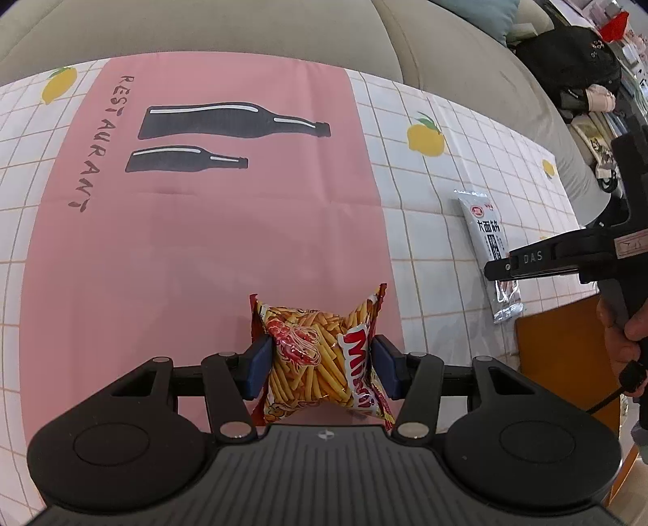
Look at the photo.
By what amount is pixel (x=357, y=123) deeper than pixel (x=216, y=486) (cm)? 23.9 cm
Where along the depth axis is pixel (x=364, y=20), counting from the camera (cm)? 39.6 cm
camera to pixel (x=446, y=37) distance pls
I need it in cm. 47.6 cm
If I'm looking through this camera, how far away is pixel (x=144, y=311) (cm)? 16.8 cm
